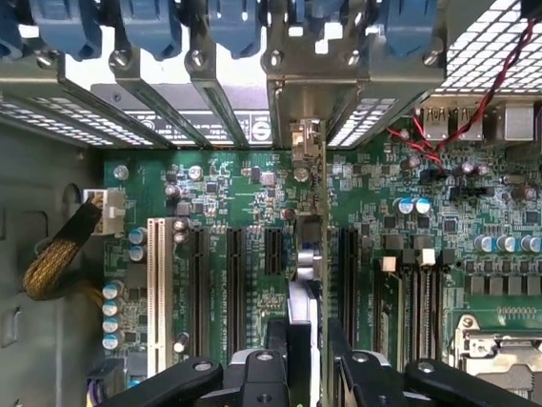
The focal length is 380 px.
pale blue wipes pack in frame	No
